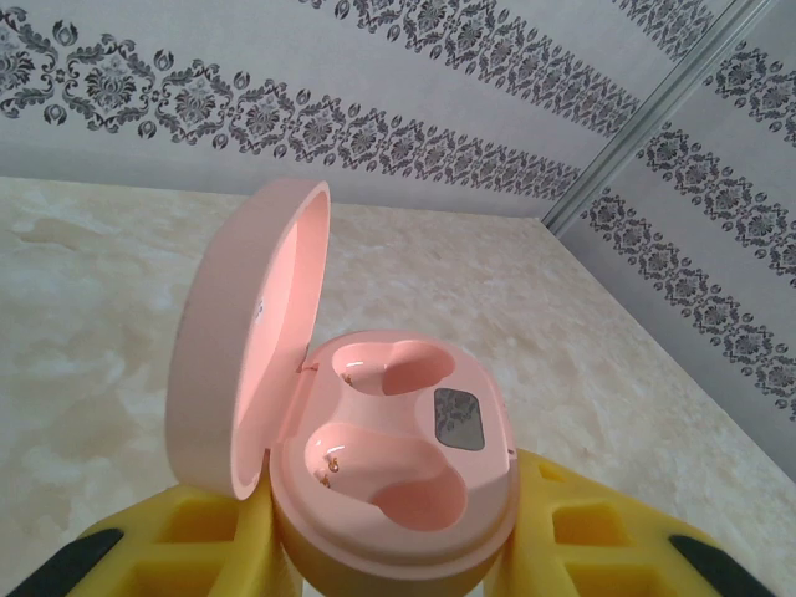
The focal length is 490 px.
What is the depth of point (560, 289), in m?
0.693
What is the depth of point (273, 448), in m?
0.077
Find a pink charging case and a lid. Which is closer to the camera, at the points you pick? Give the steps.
Pink charging case: at (379, 432), depth ~ 8.2 cm
Lid: at (250, 311), depth ~ 5.5 cm
Compare the depths: 5.5 < 8.2
Closer: lid
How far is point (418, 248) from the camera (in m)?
0.558
